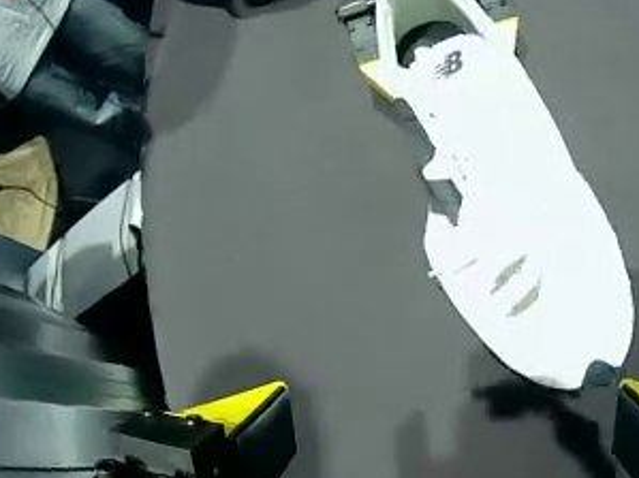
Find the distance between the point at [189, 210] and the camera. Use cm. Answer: 43.5
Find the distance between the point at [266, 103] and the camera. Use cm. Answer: 43.0
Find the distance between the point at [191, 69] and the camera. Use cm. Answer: 51.9
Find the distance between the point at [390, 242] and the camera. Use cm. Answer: 32.3
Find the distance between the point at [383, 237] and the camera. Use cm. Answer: 32.6
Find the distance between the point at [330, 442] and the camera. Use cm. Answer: 30.1
